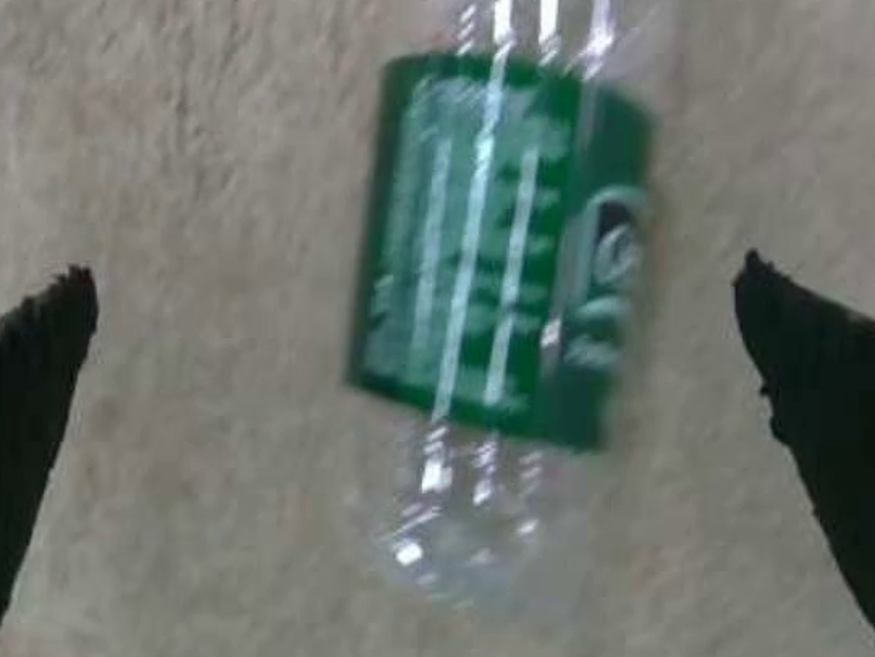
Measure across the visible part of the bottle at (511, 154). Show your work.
Real size ≈ 5.5 cm
Endpoints: (377, 135), (646, 174)
Size in the image = √((646 - 377)² + (174 - 135)²) = 272 px
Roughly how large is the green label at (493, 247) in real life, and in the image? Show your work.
Real size ≈ 5.6 cm
Endpoints: (366, 232), (639, 266)
Size in the image = √((639 - 366)² + (266 - 232)²) = 275 px
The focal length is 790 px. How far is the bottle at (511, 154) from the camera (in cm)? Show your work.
Depth = focal length × real size / size in the image = 790 × 5.5 / 272 = 16.0 cm
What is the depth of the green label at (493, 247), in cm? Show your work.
Depth = focal length × real size / size in the image = 790 × 5.6 / 275 = 16.1 cm
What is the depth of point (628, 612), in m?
0.195
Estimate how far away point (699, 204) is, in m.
0.190
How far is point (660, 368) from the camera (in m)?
0.192
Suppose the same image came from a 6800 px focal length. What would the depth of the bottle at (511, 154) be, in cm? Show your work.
Depth = focal length × real size / size in the image = 6800 × 5.5 / 272 = 137.5 cm
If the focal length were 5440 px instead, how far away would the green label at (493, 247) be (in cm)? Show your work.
Depth = focal length × real size / size in the image = 5440 × 5.6 / 275 = 110.8 cm
